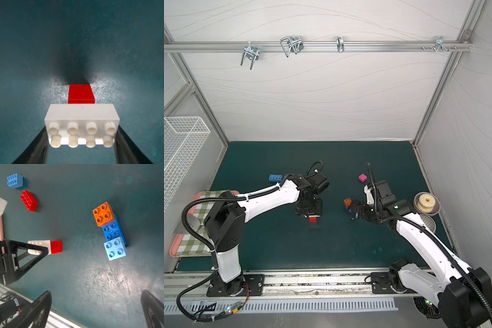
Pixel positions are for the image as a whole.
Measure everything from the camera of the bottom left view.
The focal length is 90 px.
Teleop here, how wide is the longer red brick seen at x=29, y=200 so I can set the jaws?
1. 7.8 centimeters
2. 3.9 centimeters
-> 2.
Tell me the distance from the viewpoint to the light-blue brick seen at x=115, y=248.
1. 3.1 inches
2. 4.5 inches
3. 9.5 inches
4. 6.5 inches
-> 4.
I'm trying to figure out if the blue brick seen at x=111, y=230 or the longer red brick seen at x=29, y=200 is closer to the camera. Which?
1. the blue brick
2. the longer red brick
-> 1.
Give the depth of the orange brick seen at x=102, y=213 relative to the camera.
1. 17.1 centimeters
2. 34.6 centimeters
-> 1.
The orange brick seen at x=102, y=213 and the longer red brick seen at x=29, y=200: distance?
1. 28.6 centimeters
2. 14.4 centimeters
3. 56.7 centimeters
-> 1.
